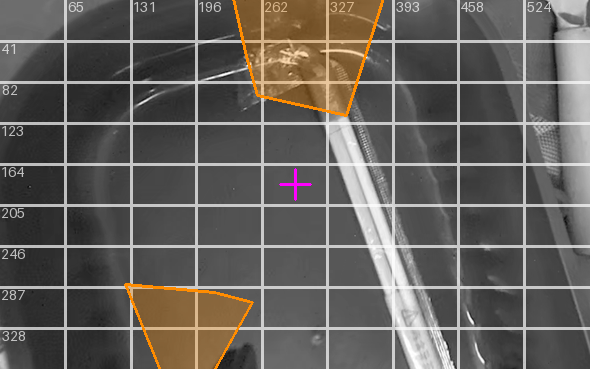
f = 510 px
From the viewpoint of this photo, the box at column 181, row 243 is 210 mm away.
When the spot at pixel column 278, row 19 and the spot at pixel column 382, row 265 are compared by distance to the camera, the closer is the spot at pixel column 278, row 19.
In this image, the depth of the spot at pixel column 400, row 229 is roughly 226 mm.
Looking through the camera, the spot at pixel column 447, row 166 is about 215 mm away.
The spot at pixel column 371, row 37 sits 210 mm from the camera.
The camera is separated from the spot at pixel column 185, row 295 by 210 mm.
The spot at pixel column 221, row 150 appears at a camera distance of 213 mm.
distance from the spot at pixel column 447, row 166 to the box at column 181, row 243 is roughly 112 mm
